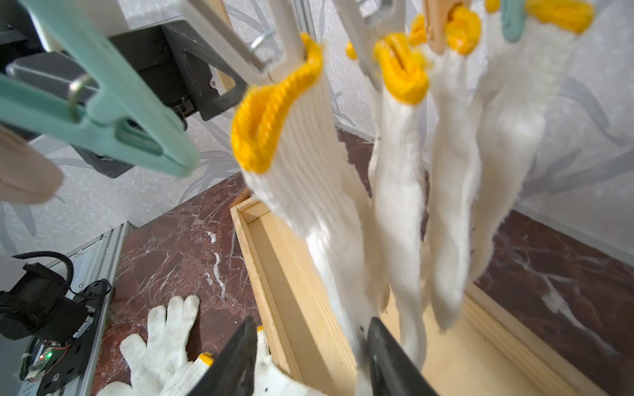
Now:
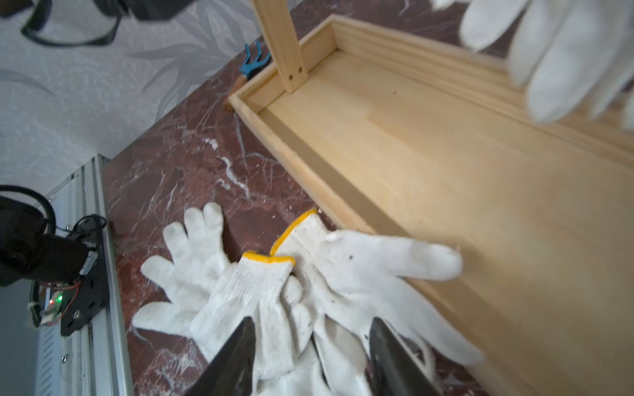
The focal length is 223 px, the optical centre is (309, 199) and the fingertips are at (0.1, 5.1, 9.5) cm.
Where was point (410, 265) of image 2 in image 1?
out of view
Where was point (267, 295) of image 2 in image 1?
out of view
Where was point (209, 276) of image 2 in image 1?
[167, 369]
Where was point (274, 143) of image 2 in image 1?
[246, 262]
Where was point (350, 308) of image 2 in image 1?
out of view
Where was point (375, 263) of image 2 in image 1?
out of view
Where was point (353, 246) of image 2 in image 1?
[270, 379]
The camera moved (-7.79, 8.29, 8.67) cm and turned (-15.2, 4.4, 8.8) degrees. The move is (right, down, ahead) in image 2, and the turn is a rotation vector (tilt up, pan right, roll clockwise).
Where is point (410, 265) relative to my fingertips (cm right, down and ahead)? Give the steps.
In image 1: out of view, so can't triangulate
Depth ≈ 16.8 cm
Right of the camera ≈ 7.6 cm
Down from the camera ≈ 4.7 cm
From the fingertips = (right, down, depth) - fingertips = (7.6, 4.7, 16.8) - (0.1, 5.1, 9.5) = (7.5, -0.4, 7.3) cm
Between the fingers? no
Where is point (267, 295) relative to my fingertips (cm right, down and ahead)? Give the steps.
In image 1: out of view, so can't triangulate
Depth ≈ 23.4 cm
Right of the camera ≈ -4.5 cm
Down from the camera ≈ 9.4 cm
From the fingertips = (right, down, depth) - fingertips = (-4.5, 9.4, 23.4) - (0.1, 5.1, 9.5) = (-4.6, 4.3, 13.9) cm
Between the fingers? no
